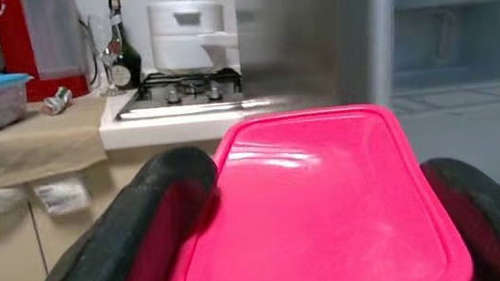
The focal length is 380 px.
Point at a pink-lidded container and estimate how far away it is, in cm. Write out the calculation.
Pixel: (325, 256)
Opposite edges: (192, 234), (458, 234)
Size in pixels = 458 - 192 = 266 px
Real size ≈ 5.4 cm
Depth = focal length · real size / size in pixels = 380 · 5.4 / 266 = 7.7 cm
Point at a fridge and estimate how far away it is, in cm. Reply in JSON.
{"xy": [434, 18], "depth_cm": 57.8}
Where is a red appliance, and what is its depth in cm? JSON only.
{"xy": [26, 13], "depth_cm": 81.7}
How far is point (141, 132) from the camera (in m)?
0.624
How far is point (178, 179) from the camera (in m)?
0.080
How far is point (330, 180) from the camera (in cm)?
10.0
